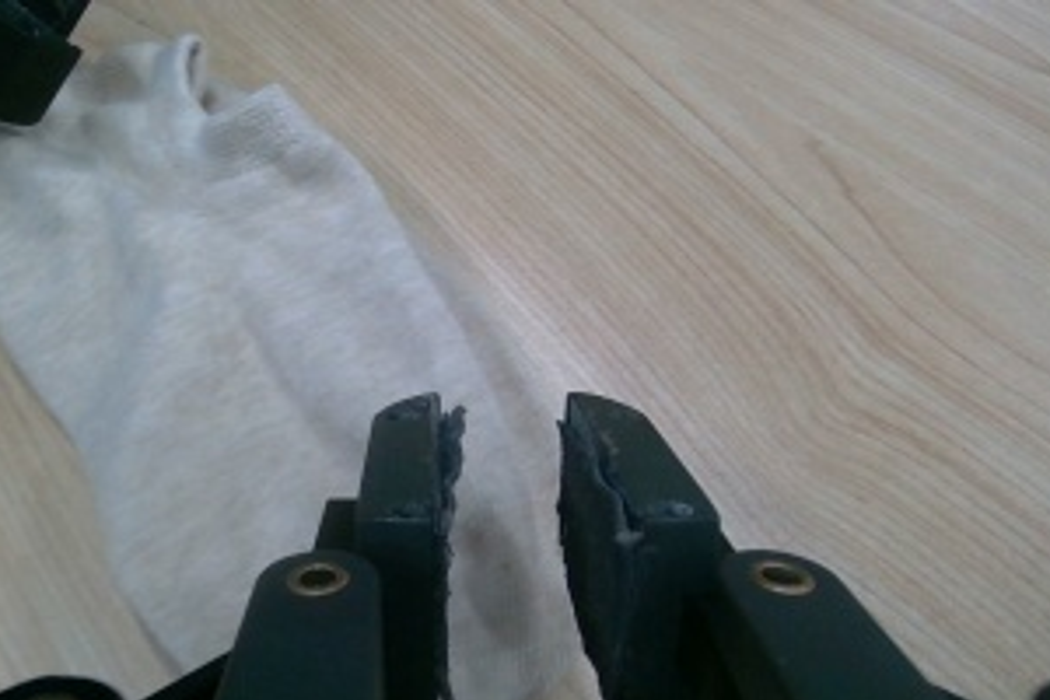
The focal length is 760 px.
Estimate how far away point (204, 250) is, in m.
0.167
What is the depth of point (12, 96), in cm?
18.1
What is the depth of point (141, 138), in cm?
18.5
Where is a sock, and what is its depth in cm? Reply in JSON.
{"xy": [211, 351], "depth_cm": 15.6}
